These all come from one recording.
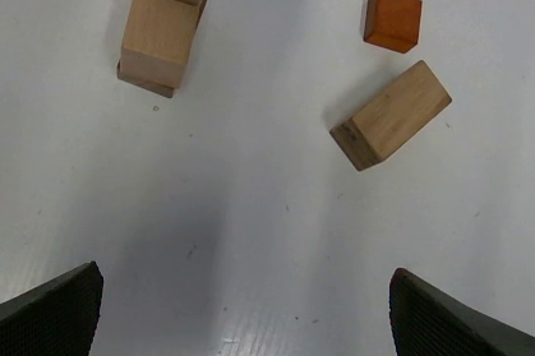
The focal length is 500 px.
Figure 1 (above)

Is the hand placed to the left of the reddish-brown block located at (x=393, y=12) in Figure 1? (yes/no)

Yes

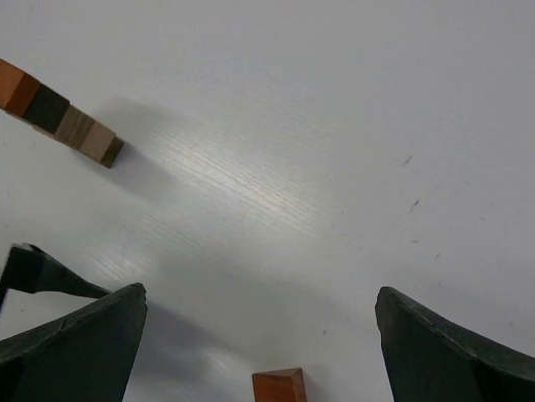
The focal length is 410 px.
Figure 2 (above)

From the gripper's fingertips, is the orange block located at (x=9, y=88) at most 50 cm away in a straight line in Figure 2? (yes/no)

Yes

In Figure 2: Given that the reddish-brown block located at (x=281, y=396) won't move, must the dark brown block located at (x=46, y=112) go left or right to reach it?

Right

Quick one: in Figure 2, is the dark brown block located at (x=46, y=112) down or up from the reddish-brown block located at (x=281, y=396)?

Up

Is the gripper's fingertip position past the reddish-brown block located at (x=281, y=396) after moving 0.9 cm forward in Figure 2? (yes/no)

No

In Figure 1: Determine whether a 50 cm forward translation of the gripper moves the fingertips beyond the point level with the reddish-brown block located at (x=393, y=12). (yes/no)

Yes

